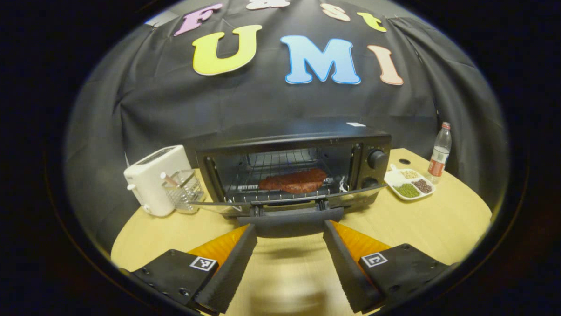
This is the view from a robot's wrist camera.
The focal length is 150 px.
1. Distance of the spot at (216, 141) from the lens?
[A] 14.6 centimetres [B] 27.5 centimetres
[B] 27.5 centimetres
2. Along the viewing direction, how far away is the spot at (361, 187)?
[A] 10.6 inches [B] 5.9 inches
[A] 10.6 inches
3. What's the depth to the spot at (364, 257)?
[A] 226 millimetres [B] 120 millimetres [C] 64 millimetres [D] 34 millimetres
[C] 64 millimetres
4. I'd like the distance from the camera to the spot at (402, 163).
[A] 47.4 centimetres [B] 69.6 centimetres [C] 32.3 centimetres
[A] 47.4 centimetres
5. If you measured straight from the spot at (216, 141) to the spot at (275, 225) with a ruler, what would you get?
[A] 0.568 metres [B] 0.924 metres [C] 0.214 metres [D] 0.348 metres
[C] 0.214 metres
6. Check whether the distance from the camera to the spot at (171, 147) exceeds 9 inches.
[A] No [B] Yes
[B] Yes
